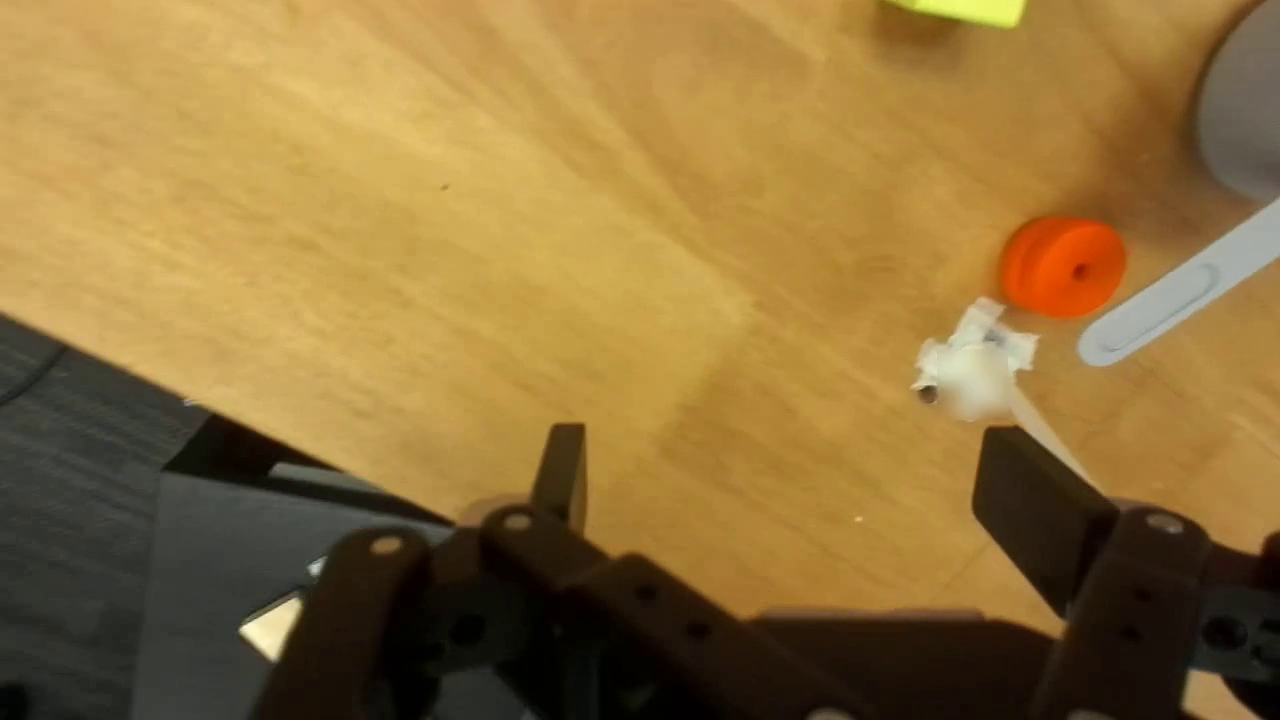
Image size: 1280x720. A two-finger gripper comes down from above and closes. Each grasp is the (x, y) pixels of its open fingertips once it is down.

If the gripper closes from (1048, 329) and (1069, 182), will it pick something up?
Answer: Yes

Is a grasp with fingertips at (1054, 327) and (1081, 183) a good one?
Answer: Yes

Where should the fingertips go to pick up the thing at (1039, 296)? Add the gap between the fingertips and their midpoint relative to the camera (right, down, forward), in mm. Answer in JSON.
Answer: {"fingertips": [[1011, 330], [1092, 188]], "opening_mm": 59, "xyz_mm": [156, -39, 281]}

